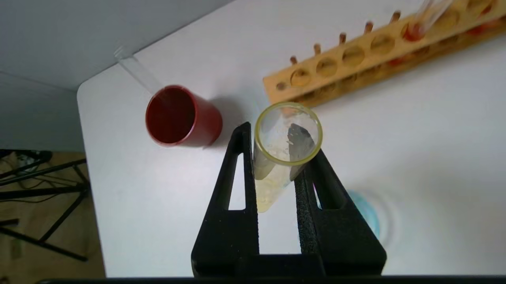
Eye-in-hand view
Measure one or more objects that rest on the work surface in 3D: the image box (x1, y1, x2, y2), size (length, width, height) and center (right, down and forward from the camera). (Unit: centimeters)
- red cup: [145, 85, 223, 147], [8.2, 8.0, 9.3], [-9.4, -3.3, 37.9] cm

